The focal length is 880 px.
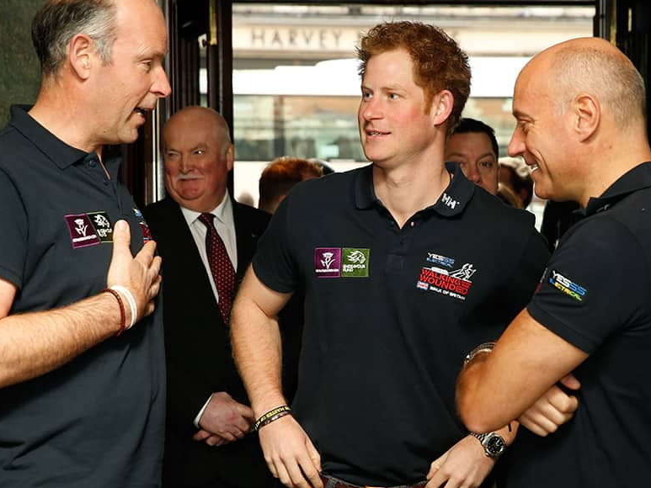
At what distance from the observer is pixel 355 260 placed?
6.39ft

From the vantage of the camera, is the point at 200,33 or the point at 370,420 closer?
the point at 370,420

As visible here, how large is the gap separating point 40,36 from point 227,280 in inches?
52.8

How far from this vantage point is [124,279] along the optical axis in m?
1.67

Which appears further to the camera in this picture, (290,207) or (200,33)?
(200,33)

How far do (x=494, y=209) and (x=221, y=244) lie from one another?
1.30 meters

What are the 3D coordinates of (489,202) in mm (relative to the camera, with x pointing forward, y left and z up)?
(2035, -378, 96)

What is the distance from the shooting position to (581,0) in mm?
5666

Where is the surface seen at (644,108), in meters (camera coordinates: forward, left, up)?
(1.63, -0.59, 0.25)

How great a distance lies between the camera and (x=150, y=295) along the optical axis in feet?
5.72

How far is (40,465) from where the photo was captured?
5.19 feet

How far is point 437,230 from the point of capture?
195cm

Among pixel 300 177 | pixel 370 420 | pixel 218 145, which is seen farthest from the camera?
pixel 300 177

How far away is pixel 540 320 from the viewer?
1.46 m

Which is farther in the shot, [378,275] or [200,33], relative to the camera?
[200,33]

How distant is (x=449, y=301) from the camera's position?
1.89 metres

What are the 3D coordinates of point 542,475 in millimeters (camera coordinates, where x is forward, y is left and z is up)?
(1590, -392, -418)

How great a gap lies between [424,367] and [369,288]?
0.21 meters

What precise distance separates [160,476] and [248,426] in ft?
2.98

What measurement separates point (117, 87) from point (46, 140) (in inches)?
7.2

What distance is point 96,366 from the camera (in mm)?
1684

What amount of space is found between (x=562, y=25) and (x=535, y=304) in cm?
842

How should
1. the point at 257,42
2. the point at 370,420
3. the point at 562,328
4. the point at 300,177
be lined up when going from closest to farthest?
the point at 562,328
the point at 370,420
the point at 300,177
the point at 257,42
